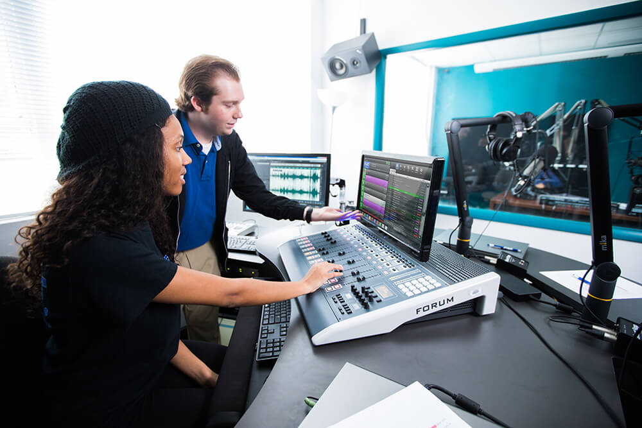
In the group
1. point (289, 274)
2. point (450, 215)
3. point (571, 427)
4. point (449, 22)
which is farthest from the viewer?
point (450, 215)

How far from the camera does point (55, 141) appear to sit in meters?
1.62

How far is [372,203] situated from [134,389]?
0.99m

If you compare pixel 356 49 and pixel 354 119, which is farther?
pixel 354 119

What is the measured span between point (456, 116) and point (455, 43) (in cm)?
95

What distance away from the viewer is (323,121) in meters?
2.87

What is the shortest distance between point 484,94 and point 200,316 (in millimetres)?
3185

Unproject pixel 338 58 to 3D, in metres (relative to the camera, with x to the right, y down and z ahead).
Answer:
(0.14, -1.26, 2.31)

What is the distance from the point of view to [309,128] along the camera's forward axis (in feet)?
8.93

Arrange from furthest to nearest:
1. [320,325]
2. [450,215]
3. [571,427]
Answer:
[450,215], [320,325], [571,427]

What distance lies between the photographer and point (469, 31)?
2049 millimetres

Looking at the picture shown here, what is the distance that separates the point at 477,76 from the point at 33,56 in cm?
334

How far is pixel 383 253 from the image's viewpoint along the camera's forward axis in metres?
1.01

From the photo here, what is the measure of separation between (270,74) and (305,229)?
1.72 meters

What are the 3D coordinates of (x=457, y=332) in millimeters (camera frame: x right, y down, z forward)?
(355, 307, 747)

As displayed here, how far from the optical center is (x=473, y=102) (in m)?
2.91

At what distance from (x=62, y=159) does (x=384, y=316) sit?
2.76 feet

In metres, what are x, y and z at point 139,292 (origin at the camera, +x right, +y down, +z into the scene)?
(-0.40, 0.17, 0.63)

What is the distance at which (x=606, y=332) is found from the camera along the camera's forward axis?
722 millimetres

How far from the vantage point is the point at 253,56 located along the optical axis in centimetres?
247

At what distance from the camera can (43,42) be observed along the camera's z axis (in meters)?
1.51

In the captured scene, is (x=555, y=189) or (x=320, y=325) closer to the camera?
(x=320, y=325)

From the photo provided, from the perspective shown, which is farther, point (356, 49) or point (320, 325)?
point (356, 49)
